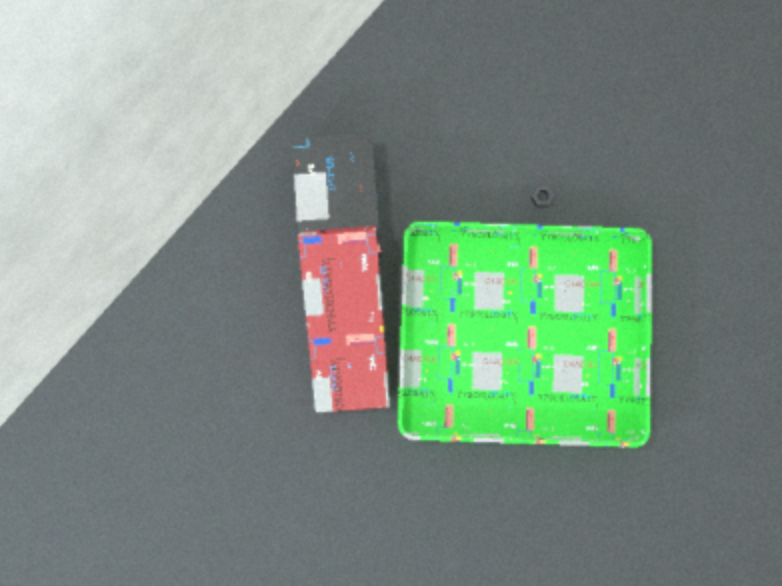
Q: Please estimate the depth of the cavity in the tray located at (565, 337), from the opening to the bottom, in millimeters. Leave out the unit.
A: 23
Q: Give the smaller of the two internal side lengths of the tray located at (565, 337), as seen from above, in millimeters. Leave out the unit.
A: 169
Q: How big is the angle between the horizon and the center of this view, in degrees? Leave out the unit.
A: 85
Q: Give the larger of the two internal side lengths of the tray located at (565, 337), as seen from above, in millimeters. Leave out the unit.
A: 194
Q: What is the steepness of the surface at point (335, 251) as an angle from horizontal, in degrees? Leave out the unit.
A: 18
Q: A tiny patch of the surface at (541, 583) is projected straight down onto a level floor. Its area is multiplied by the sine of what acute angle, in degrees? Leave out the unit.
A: 90
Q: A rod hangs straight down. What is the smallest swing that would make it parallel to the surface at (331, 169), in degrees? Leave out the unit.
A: 90
